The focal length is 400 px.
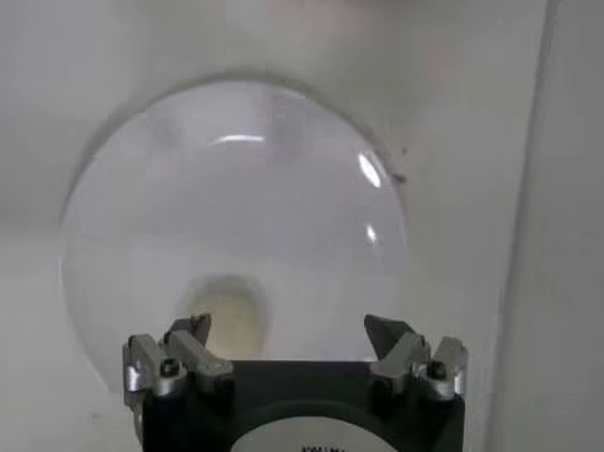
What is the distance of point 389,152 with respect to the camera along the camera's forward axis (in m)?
0.438

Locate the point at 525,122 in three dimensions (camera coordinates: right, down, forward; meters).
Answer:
(0.259, -0.121, 0.487)

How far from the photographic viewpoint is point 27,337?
0.337 m

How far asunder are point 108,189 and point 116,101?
0.278 ft

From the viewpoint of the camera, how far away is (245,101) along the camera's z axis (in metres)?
0.376

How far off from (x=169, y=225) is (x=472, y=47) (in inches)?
15.11

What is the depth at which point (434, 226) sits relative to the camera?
0.458 m

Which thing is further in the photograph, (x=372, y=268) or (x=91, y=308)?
(x=372, y=268)

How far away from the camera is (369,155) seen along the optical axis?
16.70 inches

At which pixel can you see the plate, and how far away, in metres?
(242, 209), 0.385 metres

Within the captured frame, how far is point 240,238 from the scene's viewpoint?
0.386 m

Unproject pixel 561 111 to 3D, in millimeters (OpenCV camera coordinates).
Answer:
(302, -134, 493)

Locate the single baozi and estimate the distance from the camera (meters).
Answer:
[225,313], 0.379 meters

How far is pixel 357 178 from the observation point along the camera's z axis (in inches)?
16.17

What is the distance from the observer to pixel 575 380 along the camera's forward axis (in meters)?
0.407

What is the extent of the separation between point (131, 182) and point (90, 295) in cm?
10.6

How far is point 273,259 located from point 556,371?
310 millimetres

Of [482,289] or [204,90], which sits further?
[482,289]

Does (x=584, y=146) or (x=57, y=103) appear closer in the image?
(x=57, y=103)
